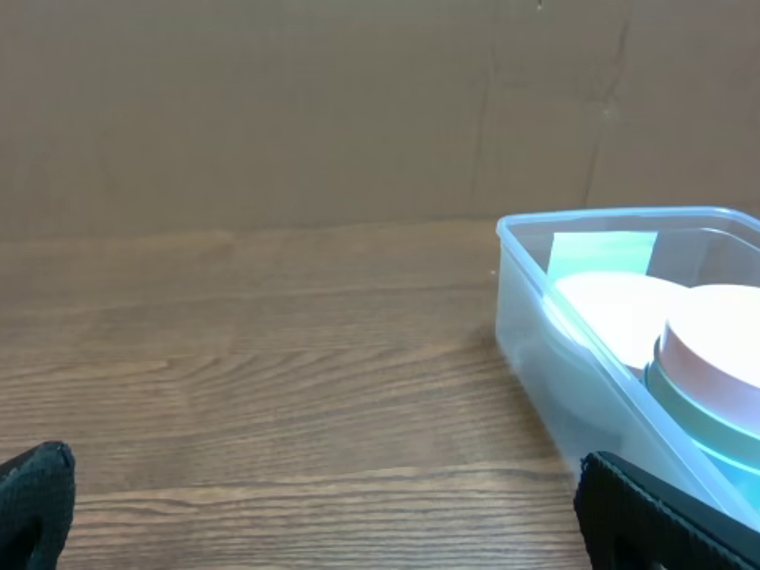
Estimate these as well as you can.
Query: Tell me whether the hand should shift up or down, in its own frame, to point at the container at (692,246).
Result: It's down.
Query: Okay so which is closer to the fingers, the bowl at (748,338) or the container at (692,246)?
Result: Closer one's the bowl.
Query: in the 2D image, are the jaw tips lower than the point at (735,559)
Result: No.
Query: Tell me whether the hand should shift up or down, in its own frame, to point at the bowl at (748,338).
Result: It's down.
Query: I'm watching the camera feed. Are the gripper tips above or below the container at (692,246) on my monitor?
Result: In the image, the gripper tips are below the container at (692,246).
